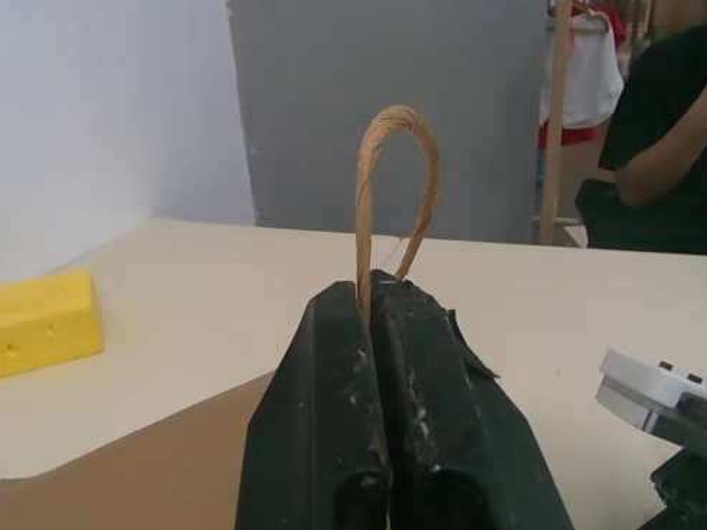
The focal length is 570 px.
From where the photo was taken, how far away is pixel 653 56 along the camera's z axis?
3.191ft

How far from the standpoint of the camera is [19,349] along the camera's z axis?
461 millimetres

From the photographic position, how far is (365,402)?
6.2 cm

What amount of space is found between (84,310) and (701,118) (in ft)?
3.042

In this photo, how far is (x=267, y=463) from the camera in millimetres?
61

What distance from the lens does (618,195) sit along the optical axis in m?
1.008

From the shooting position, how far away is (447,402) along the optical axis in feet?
0.206

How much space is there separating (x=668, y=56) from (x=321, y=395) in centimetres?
109.7

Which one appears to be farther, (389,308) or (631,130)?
(631,130)

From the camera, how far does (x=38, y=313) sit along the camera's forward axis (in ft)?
1.521

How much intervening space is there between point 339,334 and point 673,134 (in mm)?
1029

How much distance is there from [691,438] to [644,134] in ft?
2.917

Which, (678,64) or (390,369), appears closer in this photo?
(390,369)

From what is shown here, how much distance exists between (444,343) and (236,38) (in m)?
1.000

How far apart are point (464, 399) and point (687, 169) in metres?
1.041

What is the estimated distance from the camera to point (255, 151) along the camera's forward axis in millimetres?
1057

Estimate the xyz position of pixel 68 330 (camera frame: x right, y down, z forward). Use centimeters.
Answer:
(-24.3, 5.6, 47.1)

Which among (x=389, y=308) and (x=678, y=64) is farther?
(x=678, y=64)

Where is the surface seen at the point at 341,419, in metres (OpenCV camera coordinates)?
(-0.001, 0.016, 0.060)

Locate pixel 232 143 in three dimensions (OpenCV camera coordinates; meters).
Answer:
(-0.218, -0.219, 1.008)

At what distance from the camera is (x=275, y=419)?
0.065m
